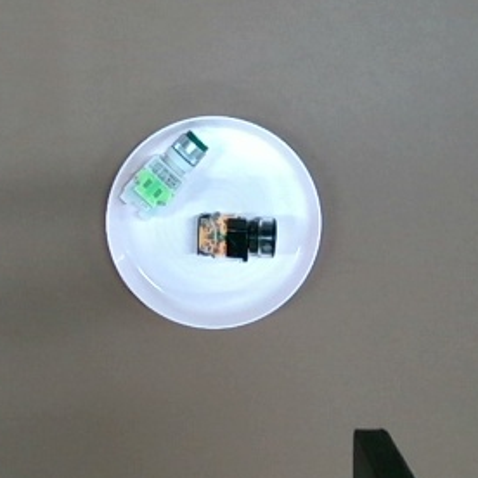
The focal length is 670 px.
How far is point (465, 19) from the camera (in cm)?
56.7
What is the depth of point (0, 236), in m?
0.605
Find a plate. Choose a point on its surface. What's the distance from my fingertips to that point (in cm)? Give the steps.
Where the fingertips would meet: at (155, 444), depth ≈ 16.4 cm
Plate: at (251, 175), depth ≈ 58.4 cm
Forward = object depth - fingertip depth = 58.4 - 16.4 = 42.0 cm
Right of the fingertips ≈ 5.6 cm
Down from the fingertips ≈ -8.1 cm
Total distance = sqrt(forward^2 + right^2 + down^2) = sqrt(42.0^2 + 5.6^2 + (-8.1)^2) = 43.1 cm
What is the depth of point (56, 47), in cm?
58.3
